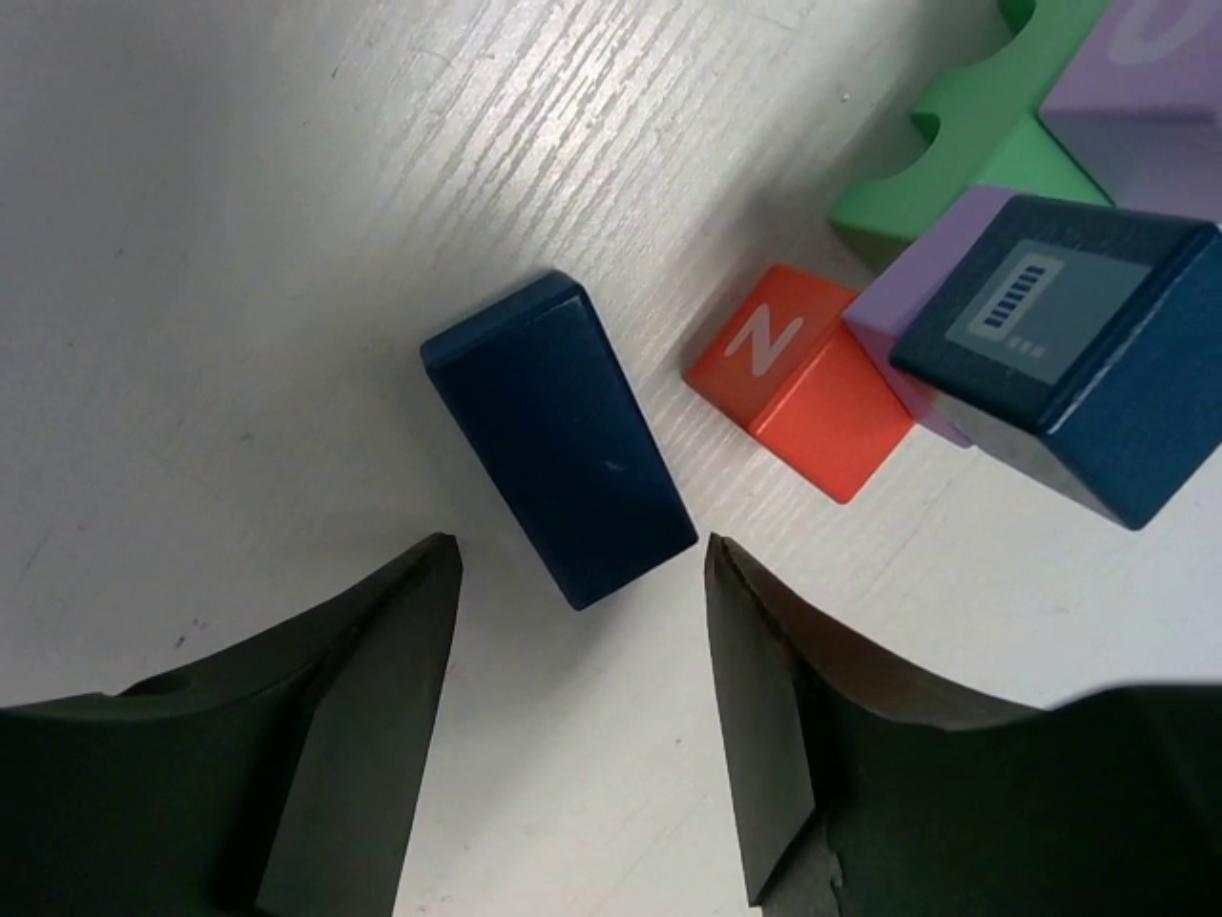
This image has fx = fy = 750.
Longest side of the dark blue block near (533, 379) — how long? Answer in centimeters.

6.0 centimetres.

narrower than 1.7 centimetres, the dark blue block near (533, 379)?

No.

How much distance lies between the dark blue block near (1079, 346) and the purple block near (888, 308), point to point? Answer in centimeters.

3.2 centimetres.

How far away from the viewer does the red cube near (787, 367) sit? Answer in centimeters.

12.6 centimetres.

